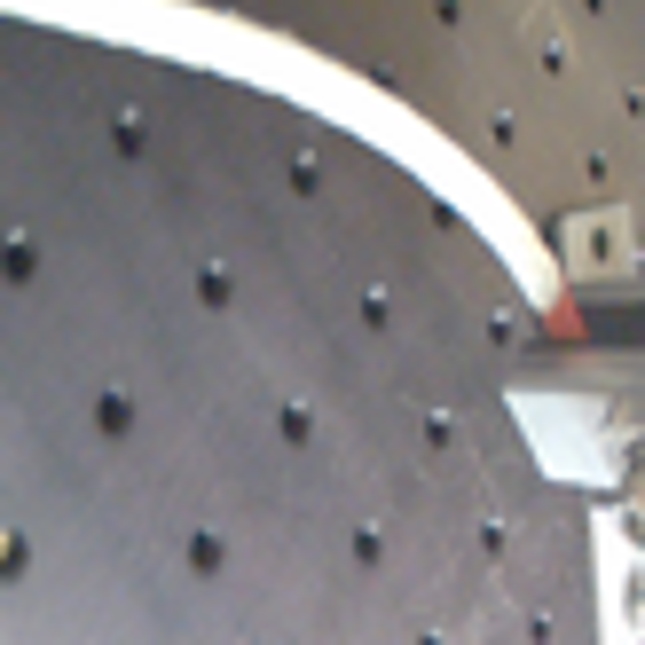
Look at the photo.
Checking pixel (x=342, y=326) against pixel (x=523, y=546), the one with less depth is pixel (x=342, y=326).
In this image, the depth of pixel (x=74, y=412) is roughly 13 cm.
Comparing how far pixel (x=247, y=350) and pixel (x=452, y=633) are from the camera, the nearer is pixel (x=247, y=350).
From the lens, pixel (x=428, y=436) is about 17 cm away.
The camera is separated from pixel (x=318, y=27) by 15 cm.
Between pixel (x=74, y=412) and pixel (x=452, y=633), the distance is 9 cm.
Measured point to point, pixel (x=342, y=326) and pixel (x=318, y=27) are 4 cm apart.
